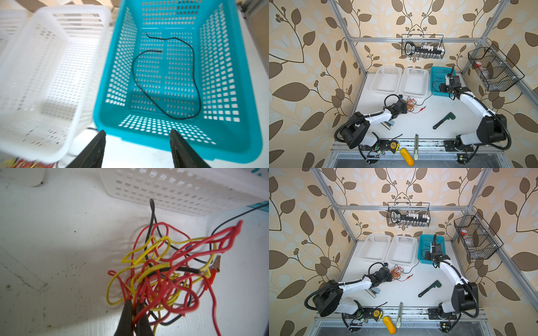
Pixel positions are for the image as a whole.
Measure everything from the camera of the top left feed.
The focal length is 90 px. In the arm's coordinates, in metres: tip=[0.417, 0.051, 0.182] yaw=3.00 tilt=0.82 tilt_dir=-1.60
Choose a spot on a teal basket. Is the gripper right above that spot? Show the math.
Teal basket: at (245, 87)
Where the gripper would land: (143, 127)
Gap right in the picture ≈ 0.170 m
Gap up in the picture ≈ 0.058 m
Picture right, in the arm's axes = (cos(yaw), sin(yaw)) = (cos(3.00), sin(3.00)) = (-0.990, 0.141)
Picture up, in the arm's axes = (-sin(yaw), cos(yaw)) = (-0.141, -0.990)
Move = gap right · picture right + gap up · picture up = 0.170 · (-0.990, 0.141) + 0.058 · (-0.141, -0.990) = (-0.176, -0.033) m
Target = tip + move = (0.417, 0.051) + (-0.176, -0.033) = (0.241, 0.018) m
Length of the move = √((-0.176)² + (-0.033)²) = 0.179 m
Lined up (within 0.02 m)? 0.179 ≥ 0.02, so no
